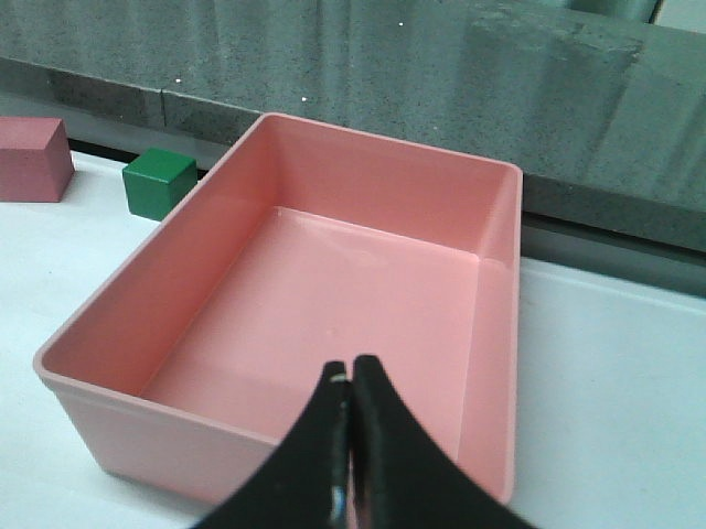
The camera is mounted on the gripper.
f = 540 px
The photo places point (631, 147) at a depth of 22 inches.
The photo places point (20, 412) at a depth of 14 inches.
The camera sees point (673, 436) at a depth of 16 inches.
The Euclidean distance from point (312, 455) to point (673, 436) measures 17 inches.
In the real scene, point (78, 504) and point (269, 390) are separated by 5 inches, point to point.
